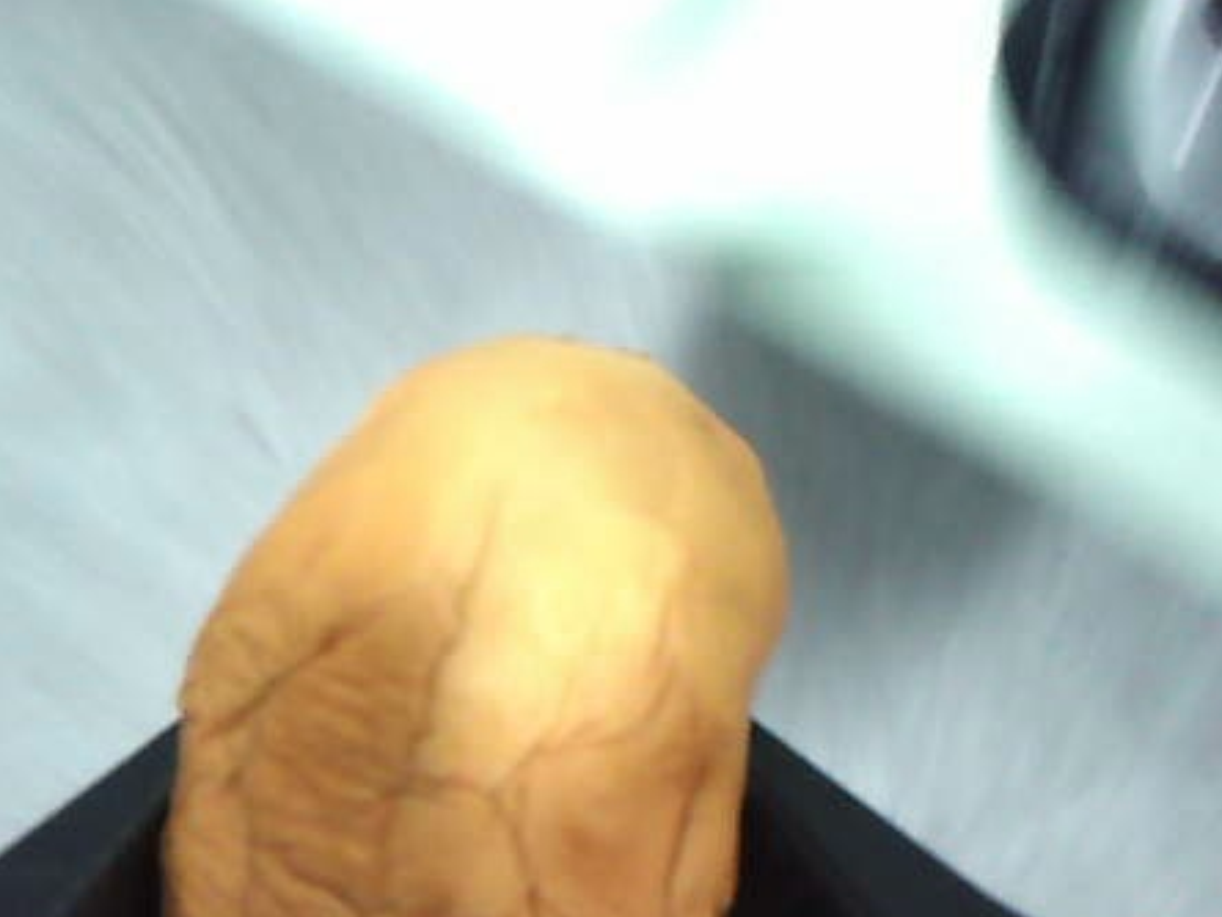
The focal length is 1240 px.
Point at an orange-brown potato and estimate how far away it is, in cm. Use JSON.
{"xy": [463, 753], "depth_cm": 9.0}
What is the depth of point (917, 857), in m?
0.091
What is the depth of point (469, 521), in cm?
9.4
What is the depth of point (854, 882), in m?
0.086
